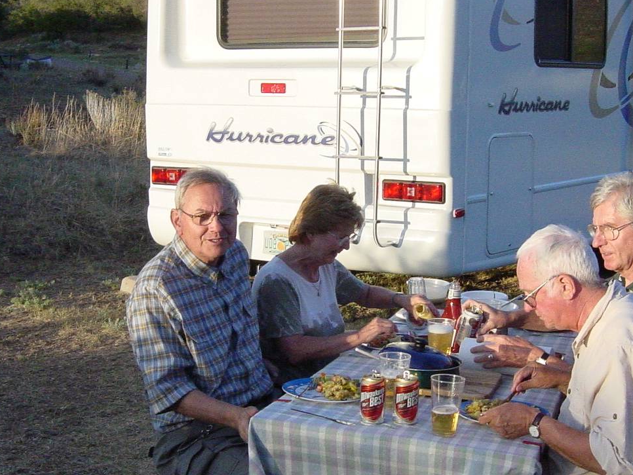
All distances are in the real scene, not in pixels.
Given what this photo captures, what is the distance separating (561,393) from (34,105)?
1233 cm

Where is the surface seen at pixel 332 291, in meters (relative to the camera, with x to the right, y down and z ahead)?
(0.06, 0.21, 3.93)

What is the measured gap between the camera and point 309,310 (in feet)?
12.3

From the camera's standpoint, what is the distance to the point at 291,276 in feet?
12.0

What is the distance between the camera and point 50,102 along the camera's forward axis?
17.7 meters

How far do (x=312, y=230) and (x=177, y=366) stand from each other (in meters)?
0.84

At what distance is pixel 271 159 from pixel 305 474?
3.39 metres

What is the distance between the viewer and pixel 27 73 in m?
22.6

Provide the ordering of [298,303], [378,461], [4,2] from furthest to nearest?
1. [4,2]
2. [298,303]
3. [378,461]

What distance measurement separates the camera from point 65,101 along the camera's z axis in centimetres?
1769

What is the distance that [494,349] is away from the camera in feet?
10.7

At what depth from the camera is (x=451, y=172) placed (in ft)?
17.3

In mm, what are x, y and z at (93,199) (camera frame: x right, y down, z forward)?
(-1964, -332, 9124)

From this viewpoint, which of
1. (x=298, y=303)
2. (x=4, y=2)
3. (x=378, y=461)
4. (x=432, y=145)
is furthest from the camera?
(x=4, y=2)

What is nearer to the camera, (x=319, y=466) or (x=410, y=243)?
(x=319, y=466)

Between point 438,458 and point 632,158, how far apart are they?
4.93 m

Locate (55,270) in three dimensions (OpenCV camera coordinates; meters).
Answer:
(-1.99, 0.25, 7.90)

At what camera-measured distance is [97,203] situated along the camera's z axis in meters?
9.03

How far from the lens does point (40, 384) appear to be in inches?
211

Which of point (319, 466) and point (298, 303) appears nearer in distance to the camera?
point (319, 466)

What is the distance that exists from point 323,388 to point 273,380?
75 cm

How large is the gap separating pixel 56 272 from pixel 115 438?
3.43m

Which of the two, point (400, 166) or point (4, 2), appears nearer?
point (400, 166)
